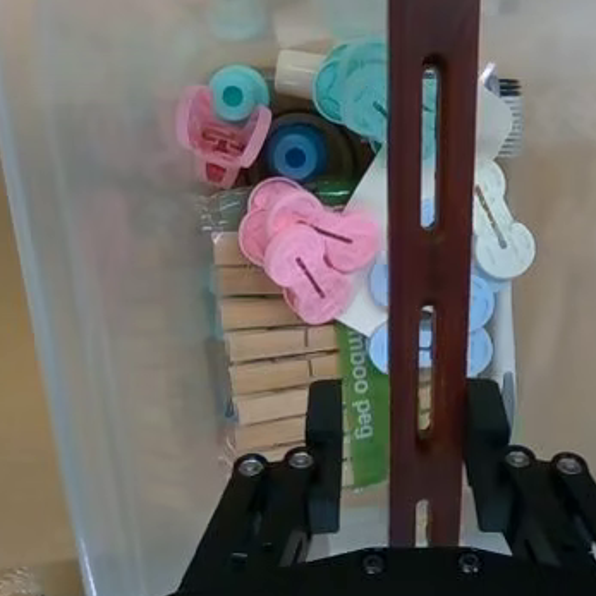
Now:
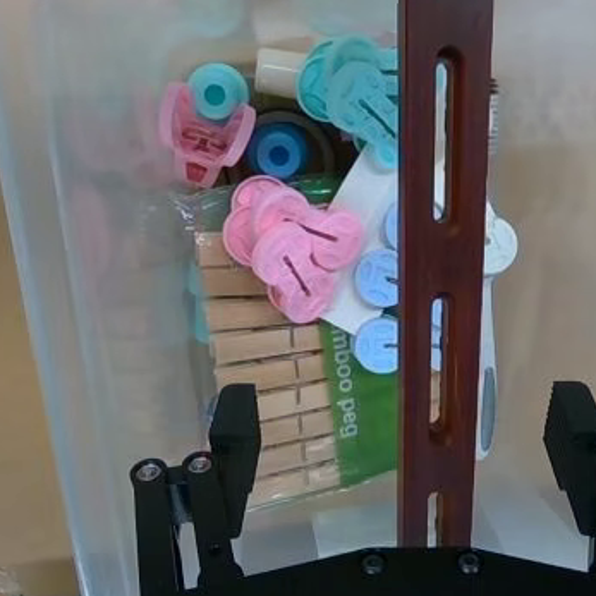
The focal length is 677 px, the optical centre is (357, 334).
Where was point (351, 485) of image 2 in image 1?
[365, 485]
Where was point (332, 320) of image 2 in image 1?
[347, 321]
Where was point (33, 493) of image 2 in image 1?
[53, 494]
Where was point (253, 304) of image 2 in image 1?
[268, 304]
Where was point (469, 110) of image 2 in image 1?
moved
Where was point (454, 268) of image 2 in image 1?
moved
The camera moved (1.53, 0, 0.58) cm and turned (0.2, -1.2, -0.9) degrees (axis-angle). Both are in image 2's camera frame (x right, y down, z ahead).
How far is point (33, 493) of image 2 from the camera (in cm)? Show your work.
Same point in image 1: (53, 494)
Lens distortion: small
With the camera's turn undone = (53, 494) rotated by (-0.2, 1.2, 0.9) degrees = (67, 490)
Disparity in x = 67 - 33 = 34 px
Pixels from centre = 67 - 357 = -290 px
Depth = (focal length * move right - pixels from centre * move ahead) / disparity = (677 * 1.53 - (-290) * 0.58) / 34 = (1035.81 - (-168.2)) / 34 = 1204.01 / 34 = 35.4 cm
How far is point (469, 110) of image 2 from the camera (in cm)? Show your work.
Same point in image 1: it moved, so can't triangulate
Depth by eye: about 15.7 cm
